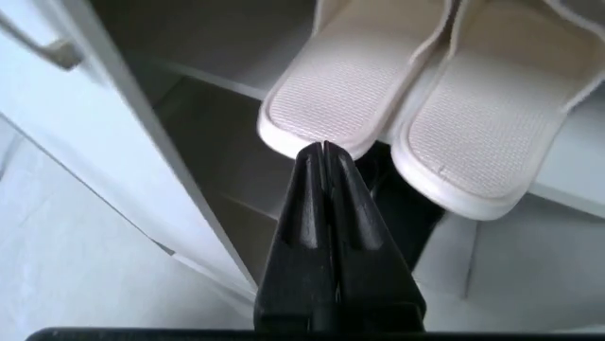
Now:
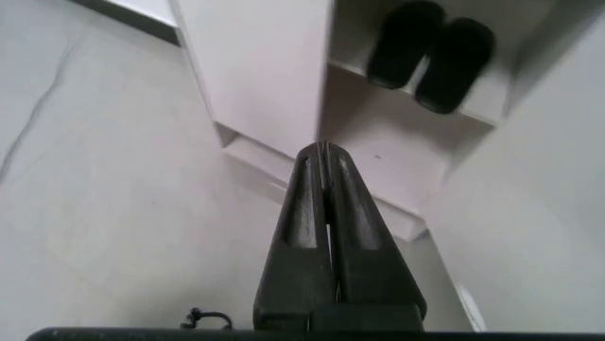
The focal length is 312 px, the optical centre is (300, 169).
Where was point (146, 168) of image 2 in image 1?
[90, 269]
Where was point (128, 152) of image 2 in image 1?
[72, 249]
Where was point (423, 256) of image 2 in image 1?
out of view
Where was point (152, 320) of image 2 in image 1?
out of view
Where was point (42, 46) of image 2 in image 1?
out of view
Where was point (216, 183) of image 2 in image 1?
[164, 288]
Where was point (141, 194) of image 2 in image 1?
[80, 304]
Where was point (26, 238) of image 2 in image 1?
out of view
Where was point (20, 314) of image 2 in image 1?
out of view
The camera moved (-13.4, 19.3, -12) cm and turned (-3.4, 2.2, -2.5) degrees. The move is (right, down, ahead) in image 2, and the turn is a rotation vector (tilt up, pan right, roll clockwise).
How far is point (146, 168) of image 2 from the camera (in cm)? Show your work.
Match in image 1: (90, 269)
Lens distortion: small
With the camera's turn undone = (90, 269) rotated by (3.4, -2.2, 2.5) degrees = (72, 242)
Parallax in x = 72 - 146 = -74 px
Pixels from centre = 72 - 300 = -228 px
Depth = (focal length × move right - pixels from centre × move ahead) / parallax = (312 × (-13.4) - (-228) × (-12)) / (-74) = (-4180.8 - 2736) / (-74) = -6916.8 / (-74) = 93.5 cm
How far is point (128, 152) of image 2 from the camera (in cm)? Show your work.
Match in image 1: (72, 249)
Lens distortion: small
With the camera's turn undone = (72, 249) rotated by (3.4, -2.2, 2.5) degrees = (53, 221)
Parallax in x = 53 - 128 = -75 px
Pixels from centre = 53 - 300 = -247 px
Depth = (focal length × move right - pixels from centre × move ahead) / parallax = (312 × (-13.4) - (-247) × (-12)) / (-75) = (-4180.8 - 2964) / (-75) = -7144.8 / (-75) = 95.3 cm
